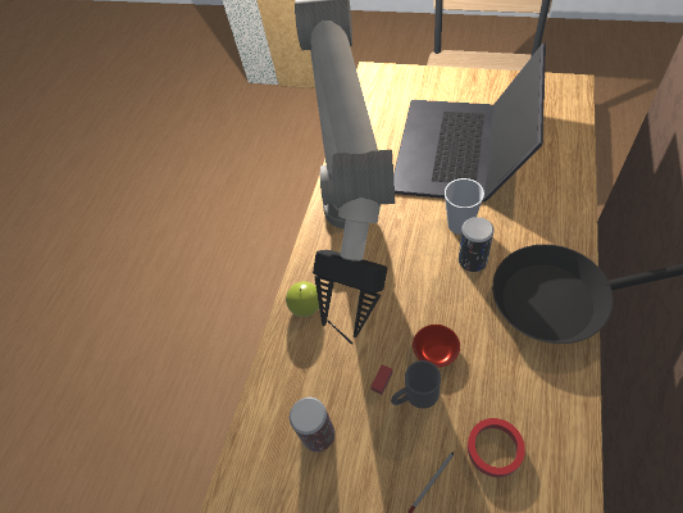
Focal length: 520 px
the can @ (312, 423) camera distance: 89.4 cm.
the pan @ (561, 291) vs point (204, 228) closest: The pan @ (561, 291).
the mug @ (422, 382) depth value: 103.2 cm.
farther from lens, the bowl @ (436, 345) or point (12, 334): Point (12, 334).
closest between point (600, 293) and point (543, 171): Point (600, 293).
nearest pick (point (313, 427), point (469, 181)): Point (313, 427).
